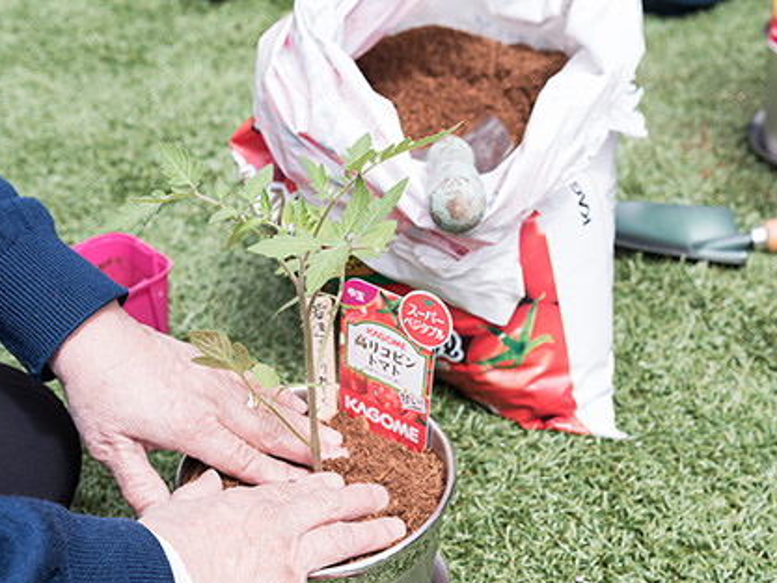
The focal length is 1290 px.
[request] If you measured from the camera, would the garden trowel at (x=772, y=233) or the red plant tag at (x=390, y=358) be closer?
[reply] Going with the red plant tag.
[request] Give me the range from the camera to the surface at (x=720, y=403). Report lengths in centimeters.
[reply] The camera is 100.6 cm from the surface at (x=720, y=403).
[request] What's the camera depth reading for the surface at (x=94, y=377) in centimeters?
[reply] About 76.5 cm from the camera.
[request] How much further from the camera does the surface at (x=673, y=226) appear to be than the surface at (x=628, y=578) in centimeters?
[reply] Around 25.5 cm, I think.
